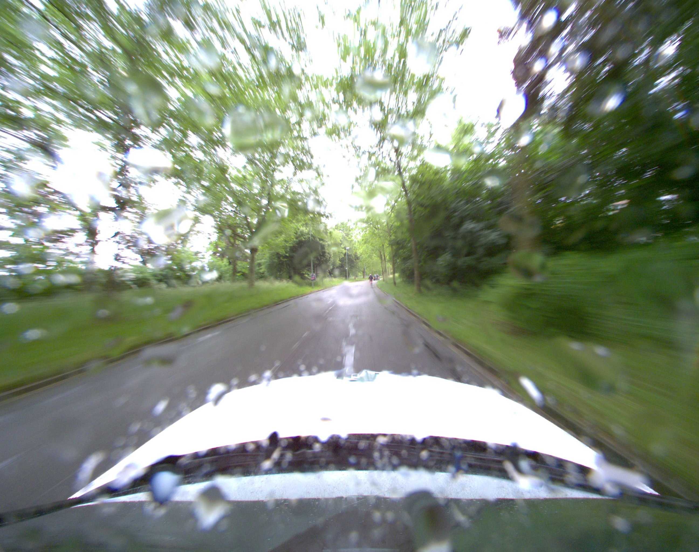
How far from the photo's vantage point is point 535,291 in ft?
17.4

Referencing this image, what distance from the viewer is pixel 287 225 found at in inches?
1076

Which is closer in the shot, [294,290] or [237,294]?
[237,294]

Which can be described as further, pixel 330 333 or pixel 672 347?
pixel 330 333

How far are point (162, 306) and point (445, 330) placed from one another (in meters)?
11.9

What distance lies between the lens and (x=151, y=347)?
6249 millimetres

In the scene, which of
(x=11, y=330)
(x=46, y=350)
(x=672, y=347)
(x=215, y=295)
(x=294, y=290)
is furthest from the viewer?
(x=294, y=290)

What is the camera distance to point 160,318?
9.35 m

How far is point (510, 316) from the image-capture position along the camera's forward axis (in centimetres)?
537

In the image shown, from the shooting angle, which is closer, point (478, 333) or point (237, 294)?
point (478, 333)

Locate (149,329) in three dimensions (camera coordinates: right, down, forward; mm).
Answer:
(-5554, 1484, 7095)

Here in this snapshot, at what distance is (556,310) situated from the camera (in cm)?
504

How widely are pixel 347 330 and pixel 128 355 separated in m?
5.01

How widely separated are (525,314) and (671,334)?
1875 mm

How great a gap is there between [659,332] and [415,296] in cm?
1053

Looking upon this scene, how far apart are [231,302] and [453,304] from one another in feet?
41.5

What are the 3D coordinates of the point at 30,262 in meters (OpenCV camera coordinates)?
(-24.45, -0.92, 19.76)

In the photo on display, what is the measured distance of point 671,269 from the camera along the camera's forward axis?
488 centimetres

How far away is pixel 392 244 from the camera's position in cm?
2552

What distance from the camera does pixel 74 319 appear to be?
7.81m

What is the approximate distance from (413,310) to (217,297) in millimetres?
12033

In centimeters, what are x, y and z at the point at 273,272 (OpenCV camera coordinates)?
(-1116, -20, 3625)

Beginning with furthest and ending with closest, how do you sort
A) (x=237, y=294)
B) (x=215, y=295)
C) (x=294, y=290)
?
(x=294, y=290) → (x=237, y=294) → (x=215, y=295)
